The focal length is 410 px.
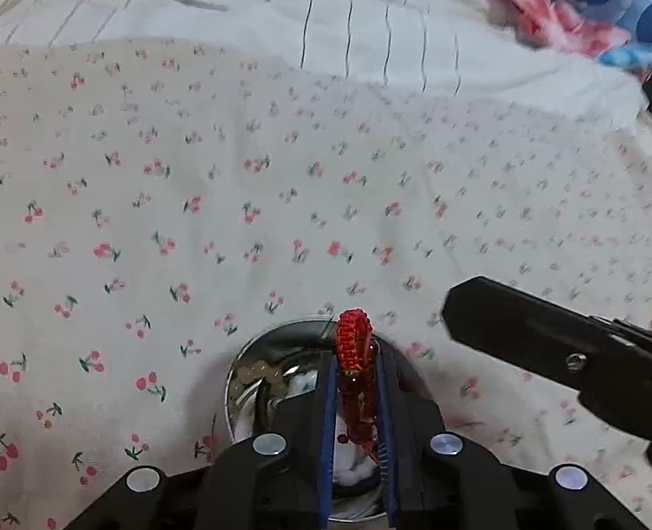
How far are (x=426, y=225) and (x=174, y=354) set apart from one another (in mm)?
209

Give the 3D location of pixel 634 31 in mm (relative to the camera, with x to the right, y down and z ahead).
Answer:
(907, -702, 816)

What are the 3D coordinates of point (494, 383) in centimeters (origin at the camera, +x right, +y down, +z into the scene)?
(10.3, 7.3, 23.2)

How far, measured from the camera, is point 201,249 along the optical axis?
0.775 ft

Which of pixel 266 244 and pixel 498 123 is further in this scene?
pixel 498 123

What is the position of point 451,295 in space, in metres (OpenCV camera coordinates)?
(0.035, 0.008, 0.110)

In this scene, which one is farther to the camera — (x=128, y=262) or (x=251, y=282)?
(x=251, y=282)

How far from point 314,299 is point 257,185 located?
3.72 inches

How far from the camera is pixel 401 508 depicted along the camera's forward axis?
0.214 ft

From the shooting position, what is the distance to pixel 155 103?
296 mm

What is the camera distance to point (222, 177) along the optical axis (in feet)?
0.902

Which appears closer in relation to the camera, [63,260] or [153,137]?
[63,260]

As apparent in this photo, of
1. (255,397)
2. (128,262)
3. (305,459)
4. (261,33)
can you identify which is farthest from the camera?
(261,33)

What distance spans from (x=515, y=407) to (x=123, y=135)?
1.069ft

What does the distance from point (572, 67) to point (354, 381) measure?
0.779 meters

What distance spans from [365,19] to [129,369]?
480 mm

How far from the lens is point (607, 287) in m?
0.338

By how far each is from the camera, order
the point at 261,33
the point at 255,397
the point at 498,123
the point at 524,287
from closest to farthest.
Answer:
the point at 255,397, the point at 524,287, the point at 261,33, the point at 498,123

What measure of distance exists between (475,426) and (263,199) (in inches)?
7.91

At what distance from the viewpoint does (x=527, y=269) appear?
12.48 inches

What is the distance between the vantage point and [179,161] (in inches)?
10.57

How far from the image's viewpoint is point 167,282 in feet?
0.699

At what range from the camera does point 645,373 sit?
66 millimetres
